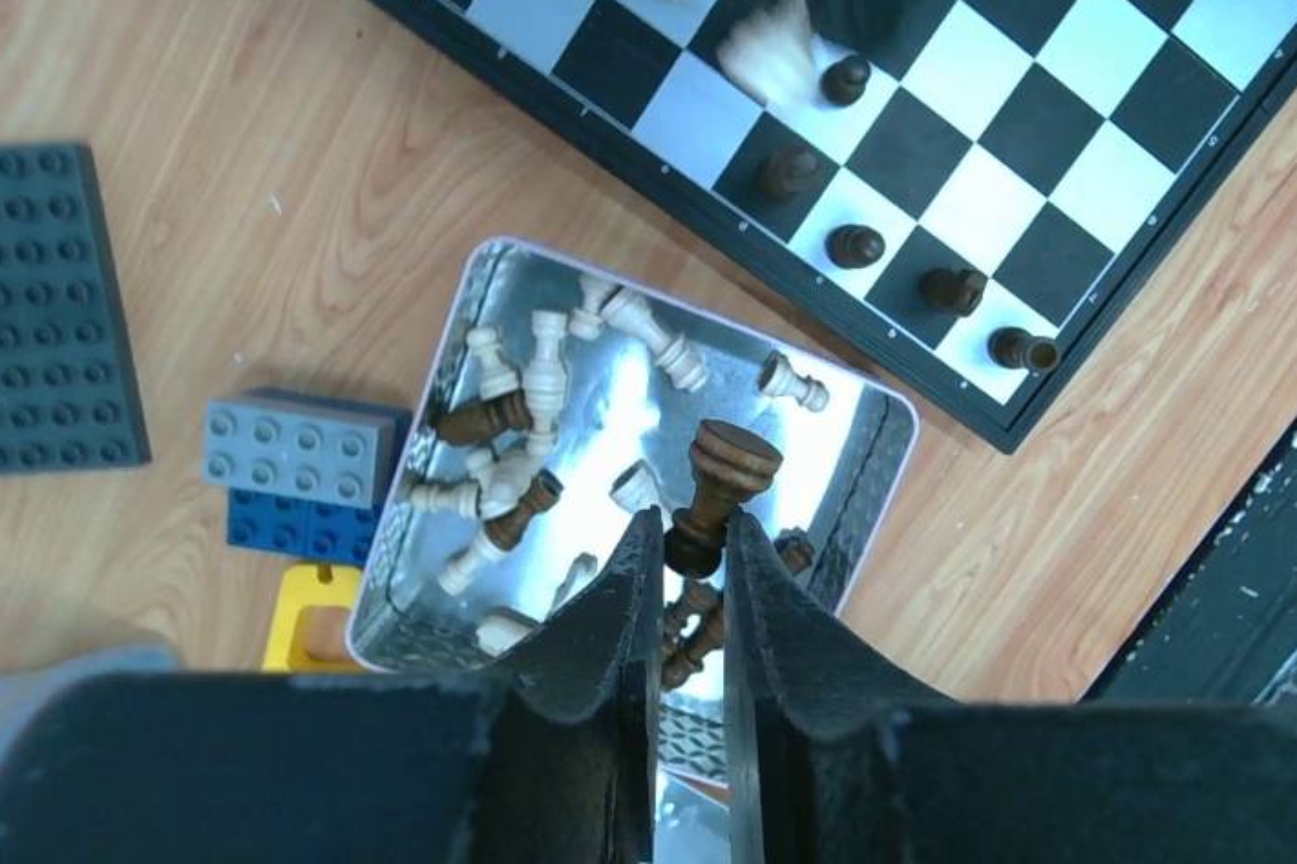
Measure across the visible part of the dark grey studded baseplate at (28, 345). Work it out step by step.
Actual size ≈ 12.8 cm
Opposite edges: (21, 144), (33, 471)
Size in the image = sqrt((33 - 21)^2 + (471 - 144)^2) = 327 px
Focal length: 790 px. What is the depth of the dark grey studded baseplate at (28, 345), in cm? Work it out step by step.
Distance from the camera = focal length * actual size / size in the image = 790 * 12.8 / 327 = 30.9 cm
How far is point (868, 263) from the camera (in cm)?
27.3
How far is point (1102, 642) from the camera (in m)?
0.358
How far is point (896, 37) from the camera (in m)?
0.285
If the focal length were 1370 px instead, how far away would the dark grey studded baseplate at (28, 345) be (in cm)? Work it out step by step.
Distance from the camera = focal length * actual size / size in the image = 1370 * 12.8 / 327 = 53.6 cm
